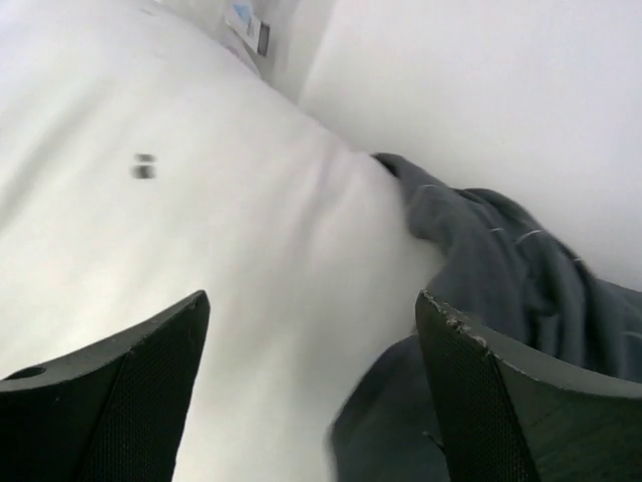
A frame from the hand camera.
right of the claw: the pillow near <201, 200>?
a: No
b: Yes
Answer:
a
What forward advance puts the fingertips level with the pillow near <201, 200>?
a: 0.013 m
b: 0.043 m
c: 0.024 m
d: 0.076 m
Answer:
d
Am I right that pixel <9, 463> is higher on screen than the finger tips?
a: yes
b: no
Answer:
b
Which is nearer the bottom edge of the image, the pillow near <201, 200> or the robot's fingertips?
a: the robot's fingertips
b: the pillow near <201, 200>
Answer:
a
